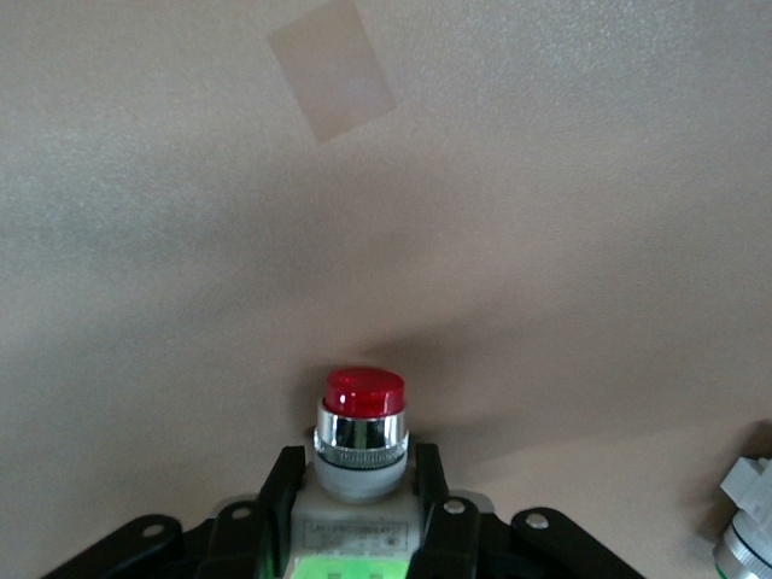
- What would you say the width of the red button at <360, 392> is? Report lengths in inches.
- 0.9 inches
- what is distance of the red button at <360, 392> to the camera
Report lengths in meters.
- 0.133 meters
